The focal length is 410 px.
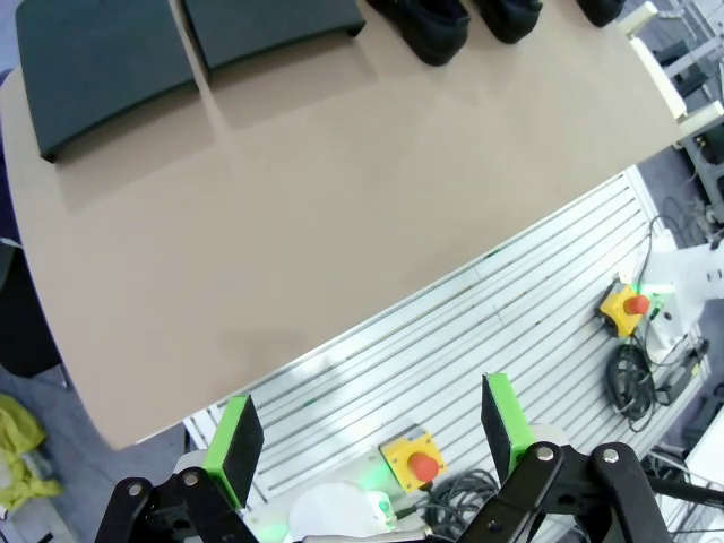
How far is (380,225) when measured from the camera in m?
0.51

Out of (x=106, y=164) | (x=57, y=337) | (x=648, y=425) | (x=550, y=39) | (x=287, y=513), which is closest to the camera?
(x=57, y=337)

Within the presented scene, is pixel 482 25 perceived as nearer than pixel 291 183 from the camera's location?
No

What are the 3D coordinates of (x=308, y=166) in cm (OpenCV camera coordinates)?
(-7.0, -13.8, 49.6)

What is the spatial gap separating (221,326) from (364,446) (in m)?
0.31

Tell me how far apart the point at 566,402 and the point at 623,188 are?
0.49 m

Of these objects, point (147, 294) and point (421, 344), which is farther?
point (421, 344)

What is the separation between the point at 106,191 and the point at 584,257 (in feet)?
2.67

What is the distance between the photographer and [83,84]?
36.8cm

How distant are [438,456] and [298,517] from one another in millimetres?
229

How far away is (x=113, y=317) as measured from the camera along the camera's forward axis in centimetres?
42.5

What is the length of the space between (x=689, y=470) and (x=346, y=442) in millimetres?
740

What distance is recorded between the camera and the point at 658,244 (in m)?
0.77

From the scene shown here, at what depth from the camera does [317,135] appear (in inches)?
19.80

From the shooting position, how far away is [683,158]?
189.7 centimetres

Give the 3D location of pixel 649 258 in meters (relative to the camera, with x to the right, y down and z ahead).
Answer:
(0.616, -0.042, 0.737)

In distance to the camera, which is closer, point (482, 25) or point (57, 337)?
point (57, 337)

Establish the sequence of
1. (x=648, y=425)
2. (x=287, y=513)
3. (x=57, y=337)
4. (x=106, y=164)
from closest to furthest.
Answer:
(x=57, y=337) → (x=106, y=164) → (x=287, y=513) → (x=648, y=425)

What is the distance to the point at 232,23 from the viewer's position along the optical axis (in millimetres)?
420

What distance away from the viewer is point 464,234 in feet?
1.74

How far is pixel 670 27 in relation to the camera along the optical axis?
216.6 cm

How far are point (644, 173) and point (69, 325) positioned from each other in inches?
93.62

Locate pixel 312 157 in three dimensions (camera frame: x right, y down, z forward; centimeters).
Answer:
(-6.4, -15.0, 49.8)
